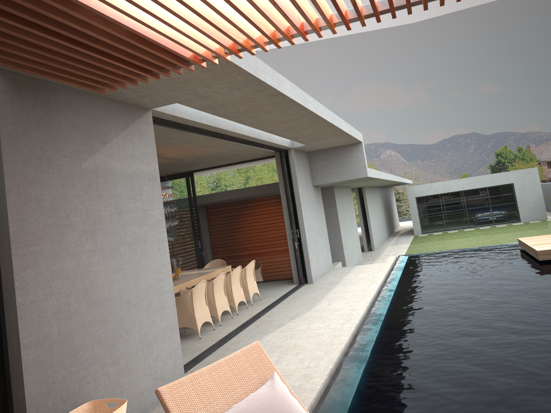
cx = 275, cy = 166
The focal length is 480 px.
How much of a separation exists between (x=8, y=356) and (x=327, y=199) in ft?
40.9

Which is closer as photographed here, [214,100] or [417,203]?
[214,100]

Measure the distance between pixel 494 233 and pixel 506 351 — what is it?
18.7 m

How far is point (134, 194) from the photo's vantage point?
520cm

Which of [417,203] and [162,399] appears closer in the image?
[162,399]

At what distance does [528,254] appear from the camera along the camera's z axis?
10.9 meters

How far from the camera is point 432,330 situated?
614 cm

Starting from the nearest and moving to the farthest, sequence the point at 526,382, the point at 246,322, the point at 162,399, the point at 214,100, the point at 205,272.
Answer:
the point at 162,399
the point at 526,382
the point at 214,100
the point at 246,322
the point at 205,272

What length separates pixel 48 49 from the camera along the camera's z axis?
3205 millimetres

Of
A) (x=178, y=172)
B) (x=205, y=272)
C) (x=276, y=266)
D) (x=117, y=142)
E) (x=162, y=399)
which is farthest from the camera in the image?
(x=276, y=266)

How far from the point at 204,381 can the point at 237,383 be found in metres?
0.18

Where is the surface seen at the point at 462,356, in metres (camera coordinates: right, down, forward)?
(1.99, 2.03, 5.07)

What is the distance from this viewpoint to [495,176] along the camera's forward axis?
25.8 meters

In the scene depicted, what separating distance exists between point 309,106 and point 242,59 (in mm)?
2628

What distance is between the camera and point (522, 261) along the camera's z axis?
10099mm

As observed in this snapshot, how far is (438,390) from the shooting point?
14.1 ft

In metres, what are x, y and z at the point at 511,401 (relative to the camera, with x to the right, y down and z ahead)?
(1.93, 1.93, 3.89)

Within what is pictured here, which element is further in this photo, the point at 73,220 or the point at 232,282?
the point at 232,282

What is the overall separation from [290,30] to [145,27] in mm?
1089

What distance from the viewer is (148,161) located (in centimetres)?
557

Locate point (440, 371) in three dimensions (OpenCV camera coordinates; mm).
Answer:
(1655, 2049, 4757)

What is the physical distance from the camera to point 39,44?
3.02 m

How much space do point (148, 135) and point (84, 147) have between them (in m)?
1.15
